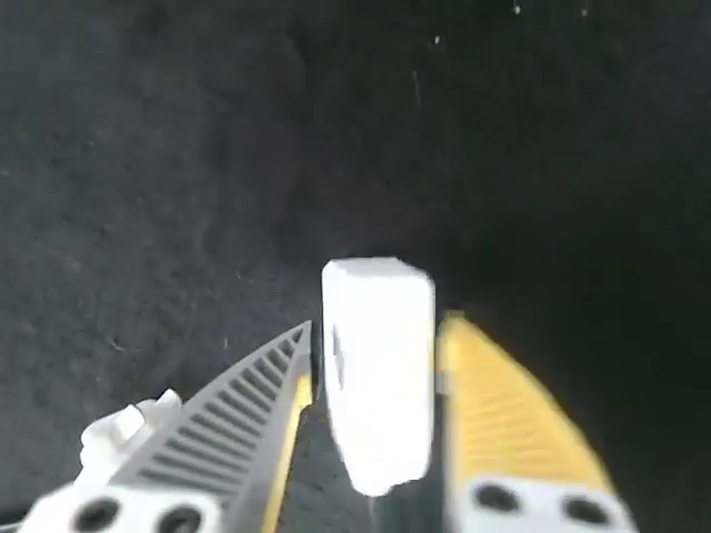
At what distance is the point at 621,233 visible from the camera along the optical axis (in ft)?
0.416

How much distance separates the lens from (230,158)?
134 millimetres

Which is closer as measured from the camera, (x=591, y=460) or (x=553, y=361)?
(x=591, y=460)

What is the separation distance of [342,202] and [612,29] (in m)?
0.075

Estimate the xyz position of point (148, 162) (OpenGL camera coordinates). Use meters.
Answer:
(-0.053, 0.026, -0.137)

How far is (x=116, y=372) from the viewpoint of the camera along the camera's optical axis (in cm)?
15.5

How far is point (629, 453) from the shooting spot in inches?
5.53

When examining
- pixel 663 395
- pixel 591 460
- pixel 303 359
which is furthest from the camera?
pixel 663 395

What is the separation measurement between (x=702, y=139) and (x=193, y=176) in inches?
4.98

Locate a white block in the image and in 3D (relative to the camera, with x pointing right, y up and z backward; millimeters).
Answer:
[378, 376], at (8, -26, -110)

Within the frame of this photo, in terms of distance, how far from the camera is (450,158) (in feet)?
0.417

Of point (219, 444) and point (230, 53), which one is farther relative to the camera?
point (230, 53)

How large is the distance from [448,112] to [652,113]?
4.7 centimetres

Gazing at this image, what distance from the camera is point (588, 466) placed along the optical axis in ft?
0.266

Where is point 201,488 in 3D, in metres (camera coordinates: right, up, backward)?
(-0.022, -0.035, -0.078)

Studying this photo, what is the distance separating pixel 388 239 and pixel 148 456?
7.7 cm

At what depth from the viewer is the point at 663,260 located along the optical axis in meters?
0.127

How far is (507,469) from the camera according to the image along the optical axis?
3.17 inches
